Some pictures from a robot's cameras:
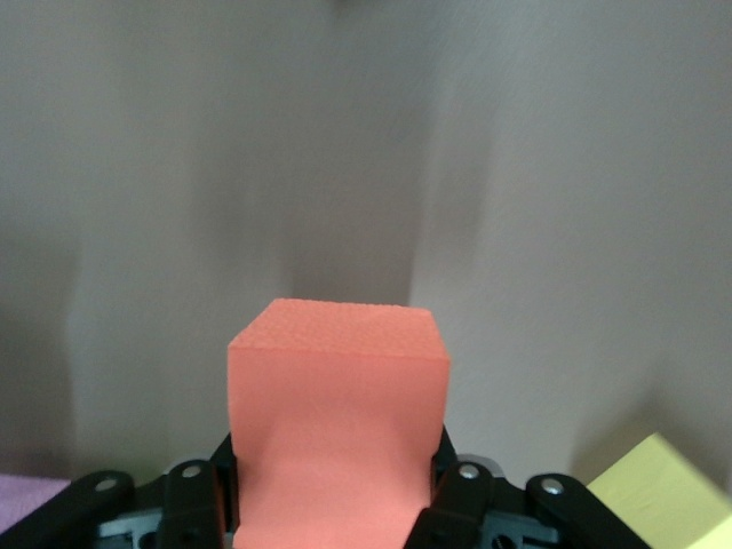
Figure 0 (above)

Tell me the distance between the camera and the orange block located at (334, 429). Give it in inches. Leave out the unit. 4.6
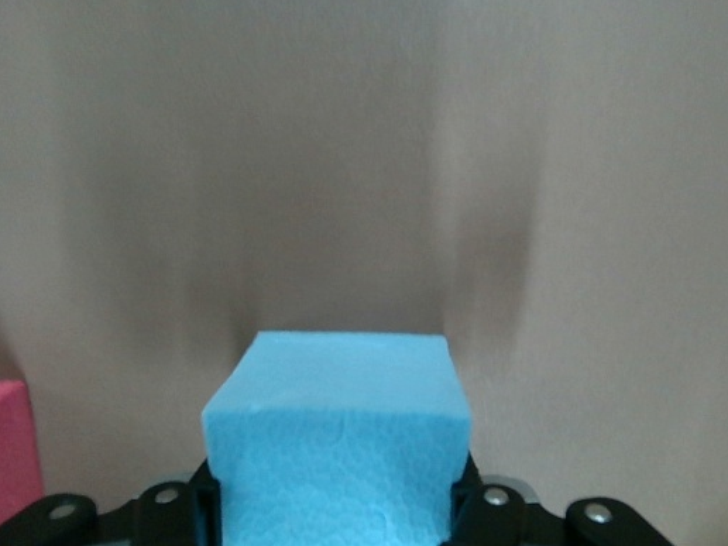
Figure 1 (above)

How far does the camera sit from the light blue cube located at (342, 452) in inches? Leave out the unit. 4.7
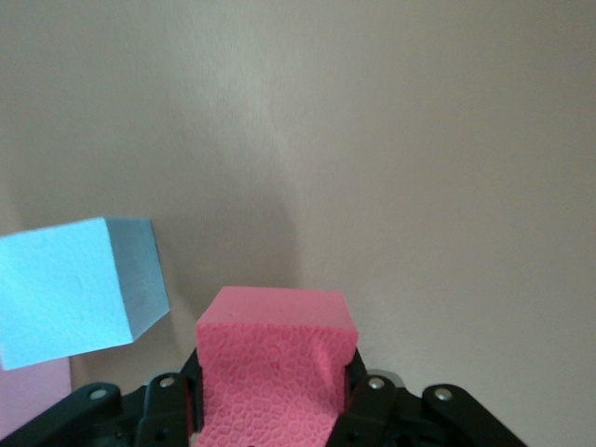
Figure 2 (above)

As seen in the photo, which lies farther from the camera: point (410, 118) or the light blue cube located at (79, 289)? point (410, 118)
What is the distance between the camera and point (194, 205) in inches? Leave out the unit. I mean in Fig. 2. 8.9
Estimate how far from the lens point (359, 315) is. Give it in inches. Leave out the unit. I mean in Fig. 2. 9.3
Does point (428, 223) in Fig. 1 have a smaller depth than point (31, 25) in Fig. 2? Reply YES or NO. YES
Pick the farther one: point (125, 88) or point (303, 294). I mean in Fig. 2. point (125, 88)
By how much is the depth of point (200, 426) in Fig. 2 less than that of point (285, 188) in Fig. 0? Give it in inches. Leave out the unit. 3.9
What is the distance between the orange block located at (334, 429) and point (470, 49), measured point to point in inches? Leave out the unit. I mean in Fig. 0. 7.3
